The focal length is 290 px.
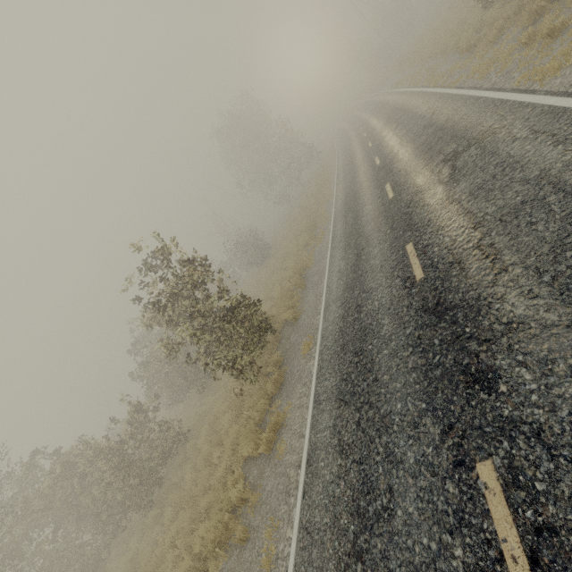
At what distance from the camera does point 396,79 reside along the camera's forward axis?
89.8 feet

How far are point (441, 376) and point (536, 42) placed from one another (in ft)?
32.7

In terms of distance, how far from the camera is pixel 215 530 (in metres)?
7.00

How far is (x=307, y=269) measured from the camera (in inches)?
587

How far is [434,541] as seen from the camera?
3.02 metres

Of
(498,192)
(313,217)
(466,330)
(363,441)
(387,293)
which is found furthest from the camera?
(313,217)

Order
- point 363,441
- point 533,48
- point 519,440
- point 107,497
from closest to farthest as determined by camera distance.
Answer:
point 519,440 < point 363,441 < point 533,48 < point 107,497

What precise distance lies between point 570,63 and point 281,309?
10974mm

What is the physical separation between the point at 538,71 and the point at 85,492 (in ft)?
75.7

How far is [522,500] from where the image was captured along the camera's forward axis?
2615 millimetres

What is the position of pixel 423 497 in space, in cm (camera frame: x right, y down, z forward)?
(162, 249, 337)

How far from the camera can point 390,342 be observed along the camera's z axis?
18.0ft

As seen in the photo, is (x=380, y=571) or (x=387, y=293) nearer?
(x=380, y=571)

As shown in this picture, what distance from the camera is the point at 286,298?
13.6m

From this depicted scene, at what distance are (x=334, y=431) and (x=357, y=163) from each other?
1715 centimetres

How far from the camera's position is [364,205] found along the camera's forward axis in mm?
12031

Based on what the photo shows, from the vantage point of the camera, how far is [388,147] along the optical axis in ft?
45.9

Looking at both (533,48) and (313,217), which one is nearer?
(533,48)

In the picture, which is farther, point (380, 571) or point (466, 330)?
point (466, 330)

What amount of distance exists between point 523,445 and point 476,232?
3.63 meters

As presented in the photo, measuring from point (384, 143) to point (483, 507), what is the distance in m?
16.1

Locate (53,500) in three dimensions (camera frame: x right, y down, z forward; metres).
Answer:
(-11.72, 10.78, 14.40)

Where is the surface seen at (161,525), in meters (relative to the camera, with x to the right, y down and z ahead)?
(-4.74, 9.08, 10.87)
